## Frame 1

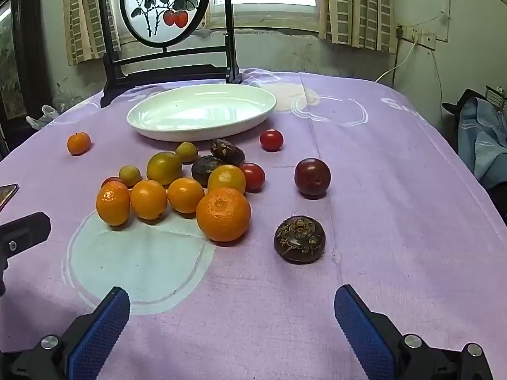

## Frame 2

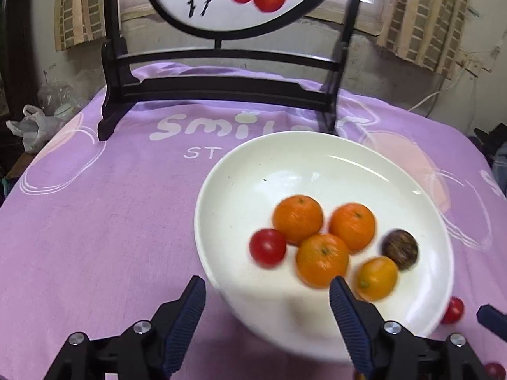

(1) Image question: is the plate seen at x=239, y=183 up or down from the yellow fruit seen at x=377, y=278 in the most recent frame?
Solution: up
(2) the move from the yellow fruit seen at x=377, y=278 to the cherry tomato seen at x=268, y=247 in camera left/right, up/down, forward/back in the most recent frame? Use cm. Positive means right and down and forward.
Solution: (-8.0, -2.2, 2.0)
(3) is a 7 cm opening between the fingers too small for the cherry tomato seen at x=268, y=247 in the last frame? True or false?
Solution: False
